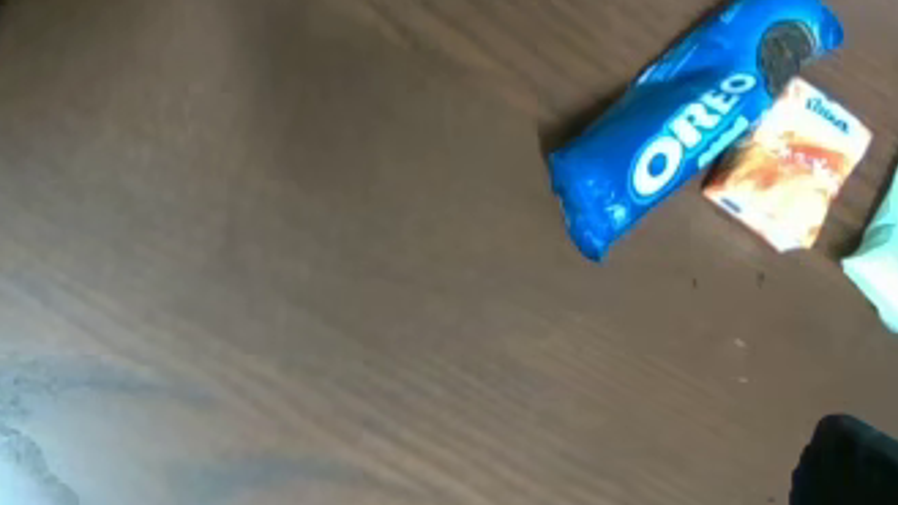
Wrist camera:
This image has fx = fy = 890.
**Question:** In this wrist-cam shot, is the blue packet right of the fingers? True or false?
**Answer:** True

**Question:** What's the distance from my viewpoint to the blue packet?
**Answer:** 413 mm

